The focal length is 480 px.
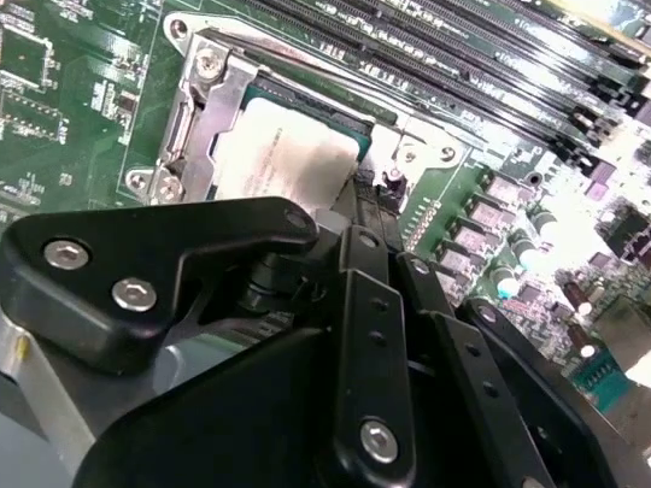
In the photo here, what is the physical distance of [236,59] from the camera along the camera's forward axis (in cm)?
14.3

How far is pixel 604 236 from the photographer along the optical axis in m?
0.173

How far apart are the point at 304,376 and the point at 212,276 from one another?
31 millimetres

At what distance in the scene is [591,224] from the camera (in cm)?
17.1

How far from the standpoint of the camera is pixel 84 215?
81 mm

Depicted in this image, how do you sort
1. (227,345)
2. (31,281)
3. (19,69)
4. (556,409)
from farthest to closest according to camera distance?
(227,345), (19,69), (556,409), (31,281)

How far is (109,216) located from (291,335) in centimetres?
3.8

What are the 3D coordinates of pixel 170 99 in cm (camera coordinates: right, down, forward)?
(-5.1, -4.8, 15.7)

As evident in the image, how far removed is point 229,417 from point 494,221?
0.418 ft

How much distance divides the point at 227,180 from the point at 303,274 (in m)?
0.067

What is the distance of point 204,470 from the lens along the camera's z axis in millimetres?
57

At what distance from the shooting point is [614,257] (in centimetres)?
17.7

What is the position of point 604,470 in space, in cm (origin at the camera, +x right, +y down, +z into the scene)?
(4.8, 3.9, 8.1)

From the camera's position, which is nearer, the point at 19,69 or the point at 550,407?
the point at 550,407

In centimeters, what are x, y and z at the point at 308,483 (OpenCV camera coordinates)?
(-0.2, 3.1, 6.1)

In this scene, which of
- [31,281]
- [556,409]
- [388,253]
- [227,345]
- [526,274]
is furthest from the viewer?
[227,345]

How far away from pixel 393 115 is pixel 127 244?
0.331 feet

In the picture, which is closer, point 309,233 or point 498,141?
point 309,233

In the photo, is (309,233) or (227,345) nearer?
(309,233)

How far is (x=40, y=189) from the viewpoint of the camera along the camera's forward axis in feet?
0.581

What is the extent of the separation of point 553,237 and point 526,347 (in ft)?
0.225

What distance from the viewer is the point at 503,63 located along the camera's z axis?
143 millimetres

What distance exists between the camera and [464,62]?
144 mm
